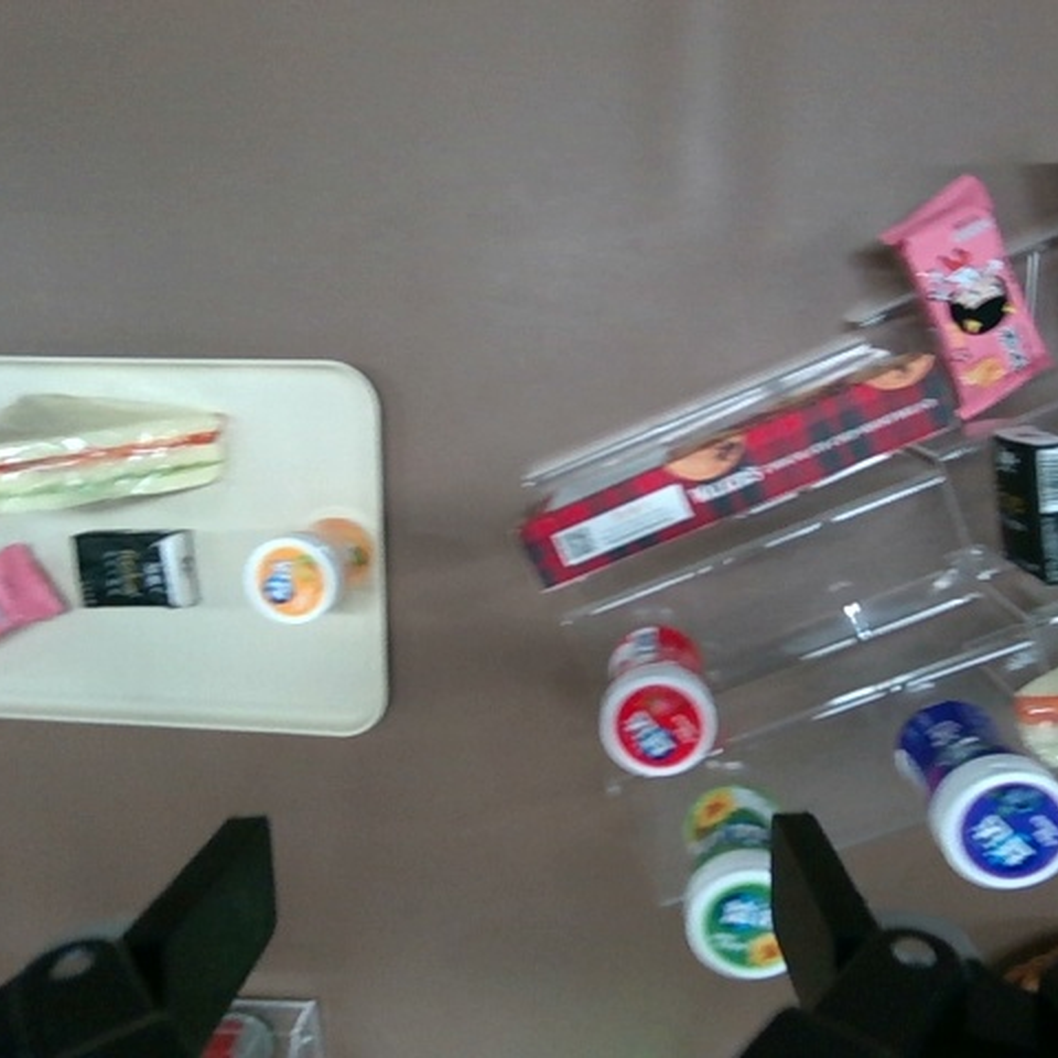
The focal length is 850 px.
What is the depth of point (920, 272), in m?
0.47
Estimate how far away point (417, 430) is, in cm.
57.6
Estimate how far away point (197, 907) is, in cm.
11.1
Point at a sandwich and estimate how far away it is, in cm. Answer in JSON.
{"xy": [51, 452], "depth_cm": 51.0}
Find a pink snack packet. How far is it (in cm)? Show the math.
Position in the image: (948, 243)
Edge pixels: (928, 200), (1012, 390)
Apparent size = sqrt((1012 - 928)^2 + (390 - 200)^2) = 208 px
Actual size: about 11.7 cm
Distance from the camera = focal length * actual size / apparent size = 850 * 11.7 / 208 = 47.8 cm
